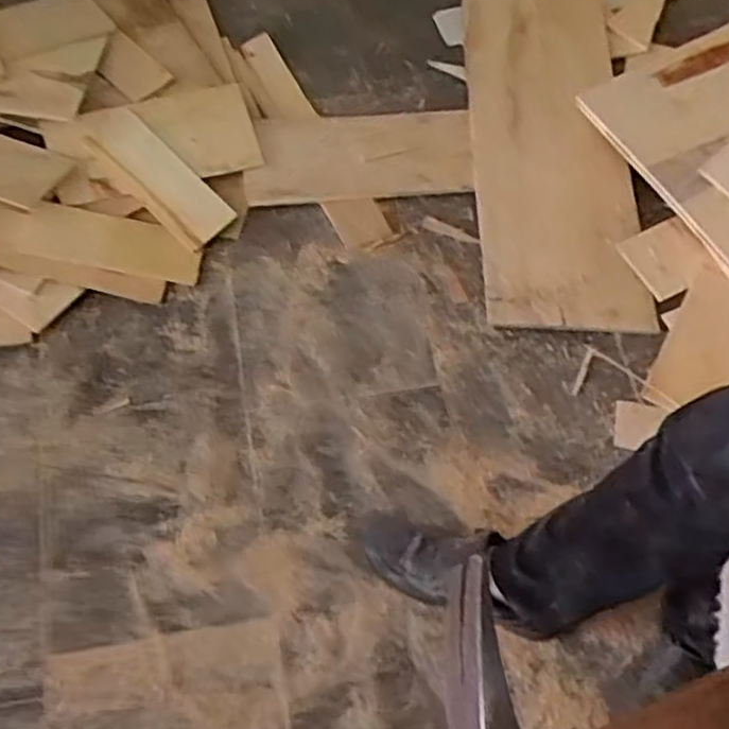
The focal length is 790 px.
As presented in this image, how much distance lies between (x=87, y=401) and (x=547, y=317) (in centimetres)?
73.1

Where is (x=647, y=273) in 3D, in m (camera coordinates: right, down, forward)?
(0.461, -0.149, 1.291)

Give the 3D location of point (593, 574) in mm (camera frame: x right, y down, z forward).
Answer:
(261, 239, 903)

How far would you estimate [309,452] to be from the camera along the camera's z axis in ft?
3.852

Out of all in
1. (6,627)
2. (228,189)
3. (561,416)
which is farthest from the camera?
(228,189)

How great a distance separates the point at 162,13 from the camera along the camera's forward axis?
169.1 centimetres

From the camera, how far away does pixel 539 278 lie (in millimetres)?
1285

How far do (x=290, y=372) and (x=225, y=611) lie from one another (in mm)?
362

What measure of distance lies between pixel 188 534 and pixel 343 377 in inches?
12.92

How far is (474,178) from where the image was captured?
4.526ft

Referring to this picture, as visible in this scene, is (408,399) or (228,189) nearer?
(408,399)

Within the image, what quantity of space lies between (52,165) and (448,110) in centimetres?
69.8

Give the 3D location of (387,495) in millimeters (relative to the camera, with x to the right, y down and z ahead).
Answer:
(34, 189, 1149)

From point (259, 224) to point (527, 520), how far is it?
2.158 ft

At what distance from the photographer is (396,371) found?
1.242 metres

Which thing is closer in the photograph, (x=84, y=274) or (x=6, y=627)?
(x=6, y=627)

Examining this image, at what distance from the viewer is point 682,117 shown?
1367 mm

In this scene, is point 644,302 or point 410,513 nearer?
point 410,513

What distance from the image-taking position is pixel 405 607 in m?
1.082

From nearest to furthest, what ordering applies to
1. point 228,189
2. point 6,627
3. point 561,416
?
point 6,627, point 561,416, point 228,189

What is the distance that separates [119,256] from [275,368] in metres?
0.327

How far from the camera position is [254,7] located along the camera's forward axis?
5.099 feet

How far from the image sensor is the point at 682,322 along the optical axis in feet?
4.117
